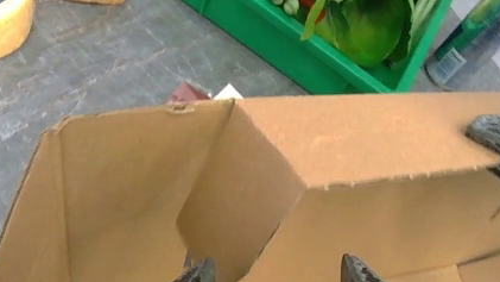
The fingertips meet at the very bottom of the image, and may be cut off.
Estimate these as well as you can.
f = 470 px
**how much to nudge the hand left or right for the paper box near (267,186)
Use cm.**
0.3 cm left.

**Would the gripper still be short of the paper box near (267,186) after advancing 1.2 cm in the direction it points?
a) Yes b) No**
a)

